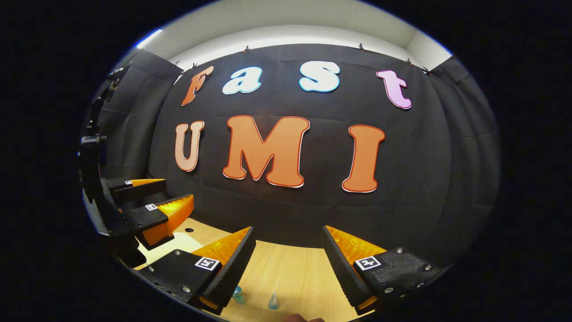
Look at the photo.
(1) For this image, determine the depth of pixel x=336, y=183. In metres, please. Return JSON.
Solution: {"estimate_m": 0.523}
(2) Which has the lower depth value, pixel x=314, y=116 or pixel x=195, y=102? Return JSON.
Solution: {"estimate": "pixel x=314, y=116"}
(3) How much distance separates the camera from pixel x=305, y=171? In metres, please. Return JSON.
Solution: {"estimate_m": 0.537}
(4) Tell me the distance between the camera and pixel x=342, y=187. In metres, please. Return JSON.
Solution: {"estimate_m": 0.518}
(5) Depth reading at pixel x=253, y=73? In metres, please. Return JSON.
Solution: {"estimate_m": 0.579}
(6) How much distance separates the camera from pixel x=337, y=187? In metres, please. Return JSON.
Solution: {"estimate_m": 0.523}
(7) Distance between pixel x=342, y=187 and pixel x=253, y=73 please
In metres, please. Return JSON.
Solution: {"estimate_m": 0.743}
